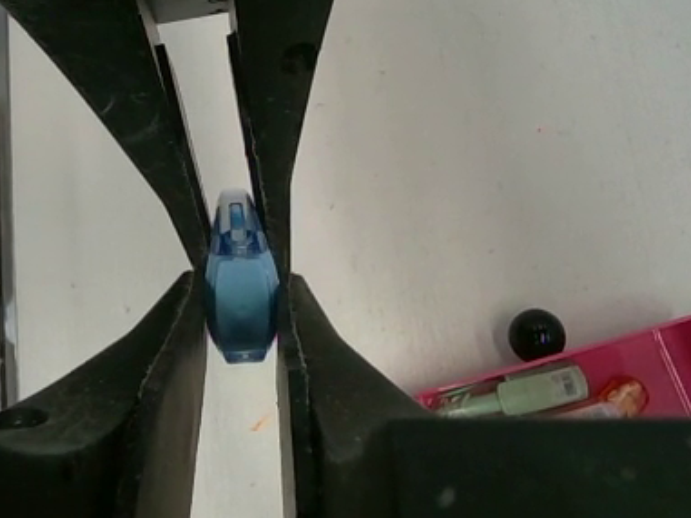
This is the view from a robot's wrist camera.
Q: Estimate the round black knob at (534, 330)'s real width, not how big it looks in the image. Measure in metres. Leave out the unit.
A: 0.028
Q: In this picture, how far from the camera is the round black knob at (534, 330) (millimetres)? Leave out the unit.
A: 385
